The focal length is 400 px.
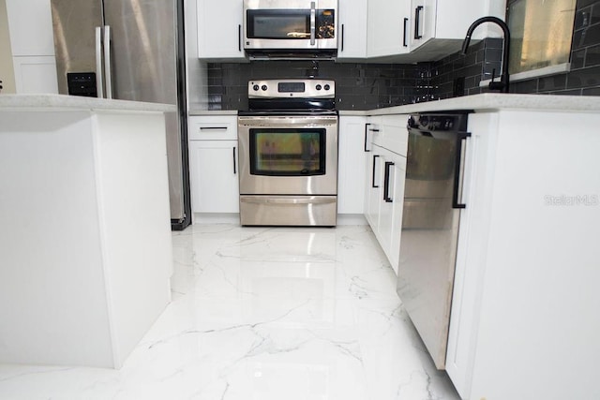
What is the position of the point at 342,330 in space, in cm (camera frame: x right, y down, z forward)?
(17, 53, 163)

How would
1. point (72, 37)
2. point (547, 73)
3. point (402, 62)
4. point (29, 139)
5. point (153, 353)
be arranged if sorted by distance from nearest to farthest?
point (29, 139), point (153, 353), point (547, 73), point (72, 37), point (402, 62)

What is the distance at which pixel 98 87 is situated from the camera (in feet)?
9.30

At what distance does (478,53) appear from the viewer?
2.52 m

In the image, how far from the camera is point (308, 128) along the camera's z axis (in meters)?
2.99

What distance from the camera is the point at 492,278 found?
1.03 meters

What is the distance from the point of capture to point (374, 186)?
2.67 m

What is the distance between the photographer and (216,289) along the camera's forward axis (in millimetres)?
2012

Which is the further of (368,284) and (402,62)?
(402,62)

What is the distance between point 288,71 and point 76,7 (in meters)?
1.64

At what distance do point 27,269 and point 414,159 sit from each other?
137cm

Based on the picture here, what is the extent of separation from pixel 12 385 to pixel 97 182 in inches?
27.9

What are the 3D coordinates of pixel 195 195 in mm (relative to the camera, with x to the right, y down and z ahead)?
(-828, -37, 3184)

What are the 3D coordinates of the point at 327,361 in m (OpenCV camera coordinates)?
(0.10, 0.57, 1.42)

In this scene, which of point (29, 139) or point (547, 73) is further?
point (547, 73)

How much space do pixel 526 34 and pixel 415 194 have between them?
123cm

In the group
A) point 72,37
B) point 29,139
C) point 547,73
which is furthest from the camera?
point 72,37

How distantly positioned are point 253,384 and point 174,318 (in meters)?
0.59

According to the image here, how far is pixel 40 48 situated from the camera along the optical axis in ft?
9.82

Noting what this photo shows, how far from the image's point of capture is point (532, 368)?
108 centimetres

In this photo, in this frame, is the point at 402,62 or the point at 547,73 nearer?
the point at 547,73

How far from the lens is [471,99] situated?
3.30 ft

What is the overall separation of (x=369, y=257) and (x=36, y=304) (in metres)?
1.75
